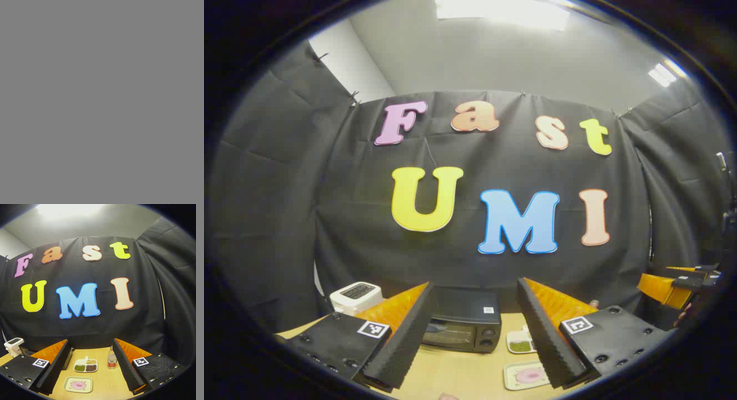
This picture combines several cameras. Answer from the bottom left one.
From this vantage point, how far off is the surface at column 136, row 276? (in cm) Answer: 72.8
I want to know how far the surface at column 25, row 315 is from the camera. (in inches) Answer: 24.1
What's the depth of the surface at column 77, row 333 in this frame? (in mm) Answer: 682
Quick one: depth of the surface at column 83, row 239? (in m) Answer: 0.705
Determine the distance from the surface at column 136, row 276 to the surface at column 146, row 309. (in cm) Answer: 34.9
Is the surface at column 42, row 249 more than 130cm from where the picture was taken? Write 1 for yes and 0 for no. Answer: 0
